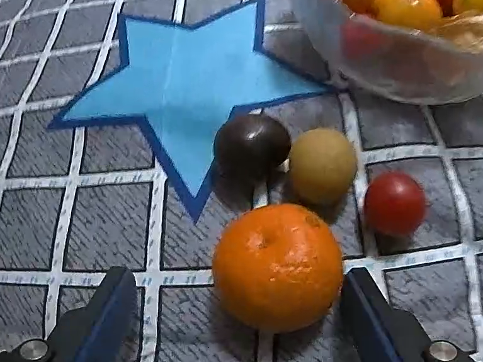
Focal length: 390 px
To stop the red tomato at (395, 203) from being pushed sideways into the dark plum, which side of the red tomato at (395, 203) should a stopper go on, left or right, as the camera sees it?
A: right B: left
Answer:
B
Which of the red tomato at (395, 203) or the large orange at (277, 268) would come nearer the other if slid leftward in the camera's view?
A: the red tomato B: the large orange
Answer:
A
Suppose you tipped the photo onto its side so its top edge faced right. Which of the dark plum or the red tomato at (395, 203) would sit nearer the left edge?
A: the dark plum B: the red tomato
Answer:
B
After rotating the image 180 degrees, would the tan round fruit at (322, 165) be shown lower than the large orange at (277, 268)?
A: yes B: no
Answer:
A
